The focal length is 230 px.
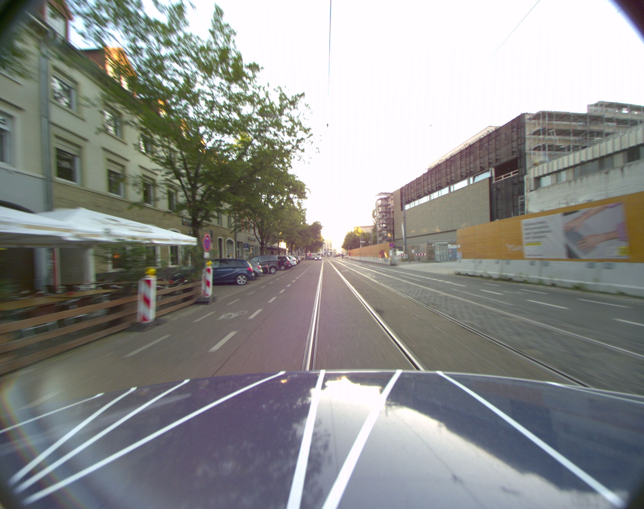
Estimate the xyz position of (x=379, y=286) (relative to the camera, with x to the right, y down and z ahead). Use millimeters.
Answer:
(2766, 1439, 11155)

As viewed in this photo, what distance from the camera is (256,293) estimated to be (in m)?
10.6

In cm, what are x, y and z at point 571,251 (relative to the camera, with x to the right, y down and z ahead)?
(902, -20, 820)

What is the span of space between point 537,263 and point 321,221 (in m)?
36.3

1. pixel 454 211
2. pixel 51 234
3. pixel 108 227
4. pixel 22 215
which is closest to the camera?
pixel 51 234

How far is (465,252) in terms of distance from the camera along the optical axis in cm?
1458

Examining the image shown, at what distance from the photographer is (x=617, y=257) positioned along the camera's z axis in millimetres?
6950

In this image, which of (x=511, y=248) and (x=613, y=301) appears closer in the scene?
(x=613, y=301)

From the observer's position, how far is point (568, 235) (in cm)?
826

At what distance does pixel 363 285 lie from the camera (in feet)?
38.0

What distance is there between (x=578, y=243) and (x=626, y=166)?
82.2 ft

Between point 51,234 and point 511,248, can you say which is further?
point 511,248

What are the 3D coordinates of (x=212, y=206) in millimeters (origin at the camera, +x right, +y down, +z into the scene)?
(-4746, -2161, 9709)

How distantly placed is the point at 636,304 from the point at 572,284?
1.84 meters

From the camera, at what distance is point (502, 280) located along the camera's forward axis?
1129cm

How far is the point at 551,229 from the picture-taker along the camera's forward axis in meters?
8.84

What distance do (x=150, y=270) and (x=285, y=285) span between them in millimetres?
7756

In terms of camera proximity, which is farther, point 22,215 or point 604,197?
point 604,197

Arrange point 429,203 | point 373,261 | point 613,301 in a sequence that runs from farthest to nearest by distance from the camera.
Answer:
point 429,203, point 373,261, point 613,301

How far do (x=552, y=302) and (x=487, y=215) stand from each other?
3532 cm

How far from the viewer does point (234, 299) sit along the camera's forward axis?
958 centimetres

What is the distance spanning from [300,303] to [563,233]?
10051 mm

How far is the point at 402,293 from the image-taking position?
29.7ft
